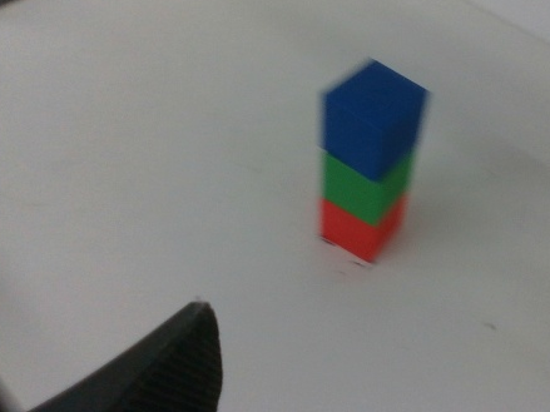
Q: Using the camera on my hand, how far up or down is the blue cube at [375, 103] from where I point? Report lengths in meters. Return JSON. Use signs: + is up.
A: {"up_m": 0.006}
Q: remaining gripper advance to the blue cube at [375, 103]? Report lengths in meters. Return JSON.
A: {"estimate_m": 0.256}
